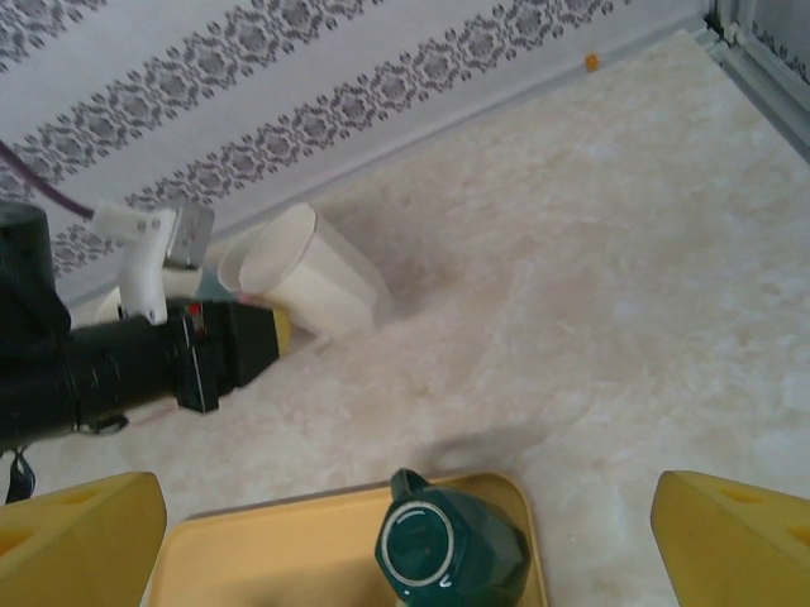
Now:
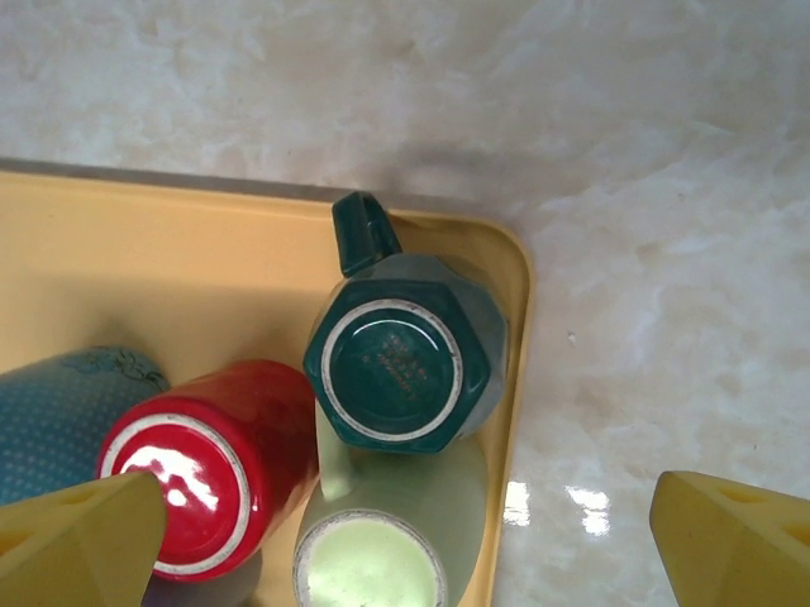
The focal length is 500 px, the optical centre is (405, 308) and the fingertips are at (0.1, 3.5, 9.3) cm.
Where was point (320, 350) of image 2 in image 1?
[381, 541]
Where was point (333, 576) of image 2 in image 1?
out of view
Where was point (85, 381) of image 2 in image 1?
out of view
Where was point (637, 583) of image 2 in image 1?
out of view
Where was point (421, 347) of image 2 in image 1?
[431, 524]
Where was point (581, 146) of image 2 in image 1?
[535, 413]
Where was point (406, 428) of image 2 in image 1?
[430, 574]
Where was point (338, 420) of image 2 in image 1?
[394, 580]
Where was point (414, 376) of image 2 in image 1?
[430, 543]
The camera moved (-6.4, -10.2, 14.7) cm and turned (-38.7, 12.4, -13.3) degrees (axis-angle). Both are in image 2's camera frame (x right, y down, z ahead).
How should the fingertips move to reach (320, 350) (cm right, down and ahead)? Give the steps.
Same point in image 1: (381, 541)
Lens distortion: small
Without the rotation = (381, 541) rotated by (38.7, -12.4, 13.3) degrees = (259, 165)
Parallax in y = 165 - 350 = -185 px
Pixels from centre = 165 - 308 = -143 px
Depth = (focal length × move down - pixels from centre × move ahead) / parallax = (500 × (-10.2) - (-143) × 14.7) / (-185) = (-5100 - (-2102.1)) / (-185) = -2997.9 / (-185) = 16.2 cm
Right of the camera = (x - centre x) × depth / focal length = (320 - 405) × 16.2 / 500 = -2.8 cm
Down from the camera = (y - centre y) × depth / focal length = (350 - 308) × 16.2 / 500 = 1.4 cm
Offset = (right, down, depth) - fingertips = (-2.8, 1.4, 16.2) - (0.1, 3.5, 9.3) = (-2.9, -2.1, 6.9) cm
Between the fingers? no
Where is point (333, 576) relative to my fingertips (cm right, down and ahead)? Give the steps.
Same point in image 1: out of view, so can't triangulate
Depth ≈ 17.6 cm
Right of the camera = (x - centre x) × depth / focal length = (333 - 405) × 17.6 / 500 = -2.5 cm
Down from the camera = (y - centre y) × depth / focal length = (576 - 308) × 17.6 / 500 = 9.4 cm
Offset = (right, down, depth) - fingertips = (-2.5, 9.4, 17.6) - (0.1, 3.5, 9.3) = (-2.6, 5.9, 8.3) cm
Between the fingers? no
